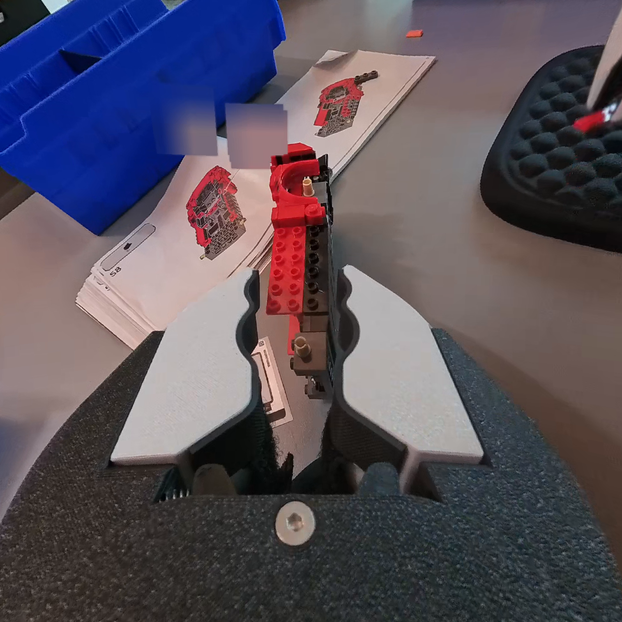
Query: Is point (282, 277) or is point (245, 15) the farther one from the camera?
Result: point (245, 15)
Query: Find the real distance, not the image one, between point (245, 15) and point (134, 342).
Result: Just about 309 mm.
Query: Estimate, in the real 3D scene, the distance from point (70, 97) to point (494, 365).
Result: Roughly 320 mm in a straight line.
